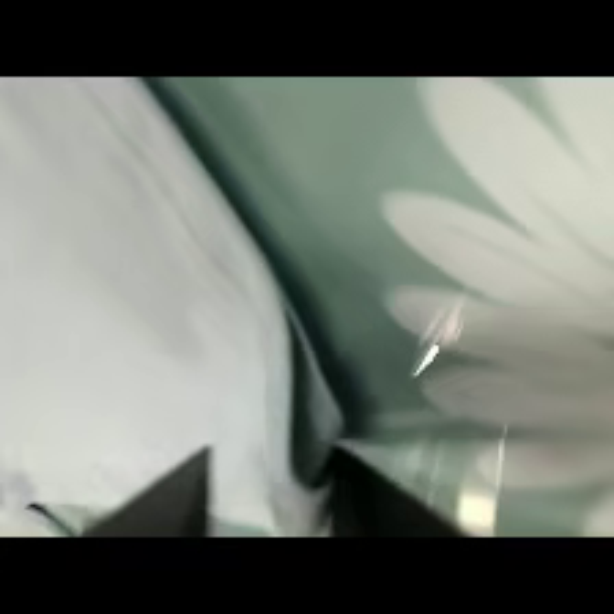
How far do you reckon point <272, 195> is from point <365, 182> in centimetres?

It comes to 2.5 centimeters.

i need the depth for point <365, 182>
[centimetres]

Roughly 12.5 centimeters from the viewpoint.

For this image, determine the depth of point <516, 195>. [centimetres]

It's about 11.0 centimeters away.

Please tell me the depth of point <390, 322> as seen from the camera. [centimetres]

Depth: 14.9 centimeters.

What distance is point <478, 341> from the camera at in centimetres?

I'd say 13.8 centimeters.

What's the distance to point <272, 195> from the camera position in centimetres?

It's about 14.2 centimeters away.

